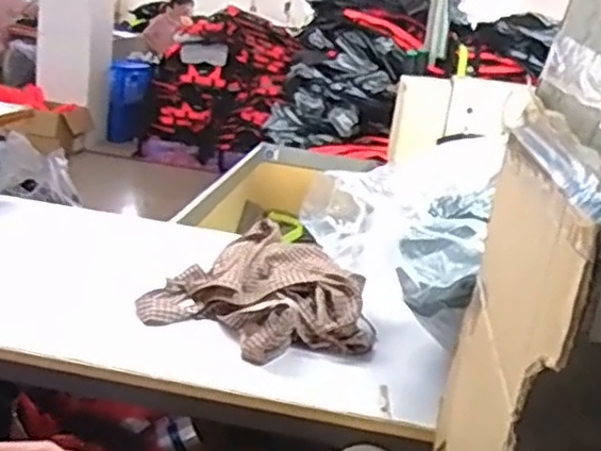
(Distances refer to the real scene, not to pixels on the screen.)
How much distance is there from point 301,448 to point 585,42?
0.86 metres

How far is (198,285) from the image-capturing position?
1.09m

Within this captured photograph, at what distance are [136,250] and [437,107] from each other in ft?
2.73

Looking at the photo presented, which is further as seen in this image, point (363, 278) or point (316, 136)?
point (316, 136)

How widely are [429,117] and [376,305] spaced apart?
2.822 feet

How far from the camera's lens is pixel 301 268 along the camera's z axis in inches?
44.21

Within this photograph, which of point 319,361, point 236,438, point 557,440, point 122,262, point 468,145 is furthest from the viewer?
point 468,145

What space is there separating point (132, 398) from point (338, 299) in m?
0.33

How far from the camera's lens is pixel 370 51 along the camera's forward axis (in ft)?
8.23

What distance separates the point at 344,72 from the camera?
2474mm

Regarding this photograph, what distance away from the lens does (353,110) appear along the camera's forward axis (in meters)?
2.47

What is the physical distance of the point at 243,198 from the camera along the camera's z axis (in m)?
2.27

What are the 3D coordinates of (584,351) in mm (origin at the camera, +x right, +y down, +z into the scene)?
(305, 136, 812)

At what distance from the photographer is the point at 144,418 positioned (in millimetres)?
1126

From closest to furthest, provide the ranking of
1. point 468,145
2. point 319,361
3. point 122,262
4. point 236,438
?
1. point 319,361
2. point 236,438
3. point 122,262
4. point 468,145

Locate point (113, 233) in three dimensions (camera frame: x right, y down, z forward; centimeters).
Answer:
(-36.8, 1.6, 145.3)

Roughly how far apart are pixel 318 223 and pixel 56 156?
2.04 metres

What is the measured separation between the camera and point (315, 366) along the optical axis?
1006 mm

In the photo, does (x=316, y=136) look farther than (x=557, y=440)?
Yes

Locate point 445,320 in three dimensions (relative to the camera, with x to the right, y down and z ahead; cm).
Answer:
(17.3, 11.4, 89.9)

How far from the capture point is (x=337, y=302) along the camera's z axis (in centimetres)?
107.8

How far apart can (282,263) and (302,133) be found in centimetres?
147.8

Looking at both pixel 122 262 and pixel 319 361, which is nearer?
pixel 319 361
